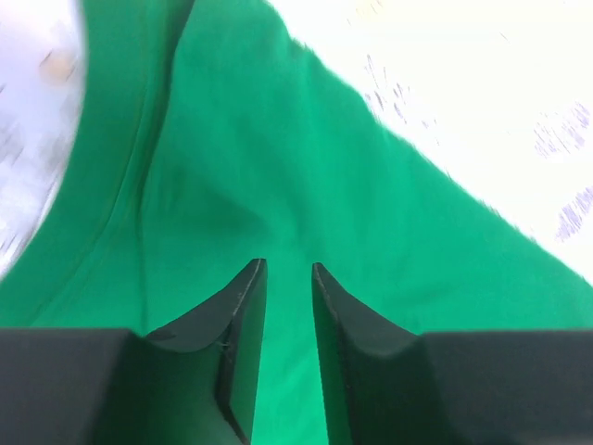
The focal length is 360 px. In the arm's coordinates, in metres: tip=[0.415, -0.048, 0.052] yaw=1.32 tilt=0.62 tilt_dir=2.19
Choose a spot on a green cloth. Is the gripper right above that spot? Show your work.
Green cloth: at (223, 153)
Going straight down, the gripper lands at: (253, 231)
Gap right in the image ~ -0.012 m
Gap up in the image ~ 0.040 m
Image right, in the arm's axes = (cos(yaw), sin(yaw)) = (cos(1.32), sin(1.32)) = (0.248, 0.969)
Image up, in the arm's axes = (-sin(yaw), cos(yaw)) = (-0.969, 0.248)
Move = gap right * image right + gap up * image up = -0.012 * (0.248, 0.969) + 0.040 * (-0.969, 0.248) = (-0.042, -0.002) m
New position = tip + move = (0.415, -0.048) + (-0.042, -0.002) = (0.373, -0.050) m
Distance to move = sqrt((-0.042)**2 + (-0.002)**2) = 0.042 m
Lined up (within 0.02 m)? 0.042 >= 0.02, so no
